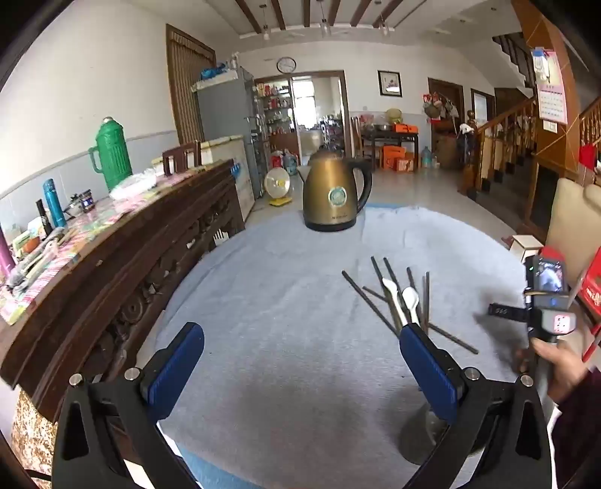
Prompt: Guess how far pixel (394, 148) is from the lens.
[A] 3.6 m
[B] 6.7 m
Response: [A]

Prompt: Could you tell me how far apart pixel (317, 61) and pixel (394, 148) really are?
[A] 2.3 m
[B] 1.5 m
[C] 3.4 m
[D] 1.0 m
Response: [A]

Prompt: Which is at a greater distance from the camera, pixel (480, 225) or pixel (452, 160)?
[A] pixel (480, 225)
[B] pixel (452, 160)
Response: [B]

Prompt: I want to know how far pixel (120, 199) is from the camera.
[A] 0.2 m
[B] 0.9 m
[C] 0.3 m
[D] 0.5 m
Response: [D]

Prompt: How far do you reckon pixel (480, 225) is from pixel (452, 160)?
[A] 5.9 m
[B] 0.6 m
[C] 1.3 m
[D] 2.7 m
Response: [D]

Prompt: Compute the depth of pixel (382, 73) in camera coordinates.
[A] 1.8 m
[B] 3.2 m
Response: [B]

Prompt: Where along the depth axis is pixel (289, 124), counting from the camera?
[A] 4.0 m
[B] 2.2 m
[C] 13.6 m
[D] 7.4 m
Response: [A]

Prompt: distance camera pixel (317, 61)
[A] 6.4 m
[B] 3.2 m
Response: [B]

